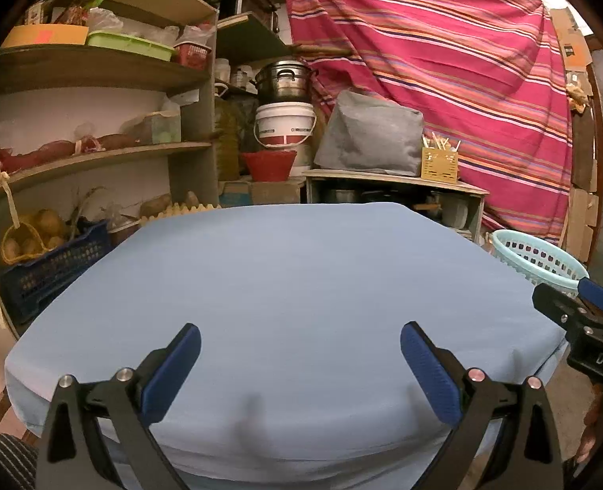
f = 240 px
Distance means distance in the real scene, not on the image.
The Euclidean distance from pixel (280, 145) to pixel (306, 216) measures sixty-nine centimetres.
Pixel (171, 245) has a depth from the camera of forty-one centimetres.
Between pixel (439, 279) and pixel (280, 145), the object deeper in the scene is pixel (280, 145).
